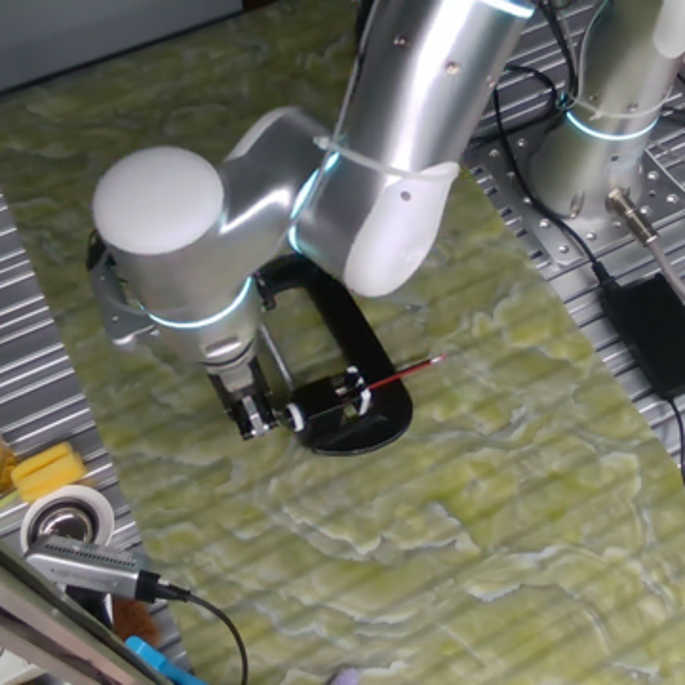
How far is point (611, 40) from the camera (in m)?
0.970
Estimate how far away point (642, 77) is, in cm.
98.8
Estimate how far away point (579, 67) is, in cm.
103.3
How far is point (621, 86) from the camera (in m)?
1.004
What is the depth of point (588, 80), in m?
1.026
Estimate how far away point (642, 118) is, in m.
1.054
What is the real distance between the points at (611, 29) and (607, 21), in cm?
1.1
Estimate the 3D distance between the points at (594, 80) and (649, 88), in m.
0.063
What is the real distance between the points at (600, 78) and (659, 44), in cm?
8.5
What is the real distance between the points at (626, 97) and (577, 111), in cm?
7.2
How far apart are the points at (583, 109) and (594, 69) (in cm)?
6.2
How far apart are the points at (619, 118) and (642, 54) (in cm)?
10.1
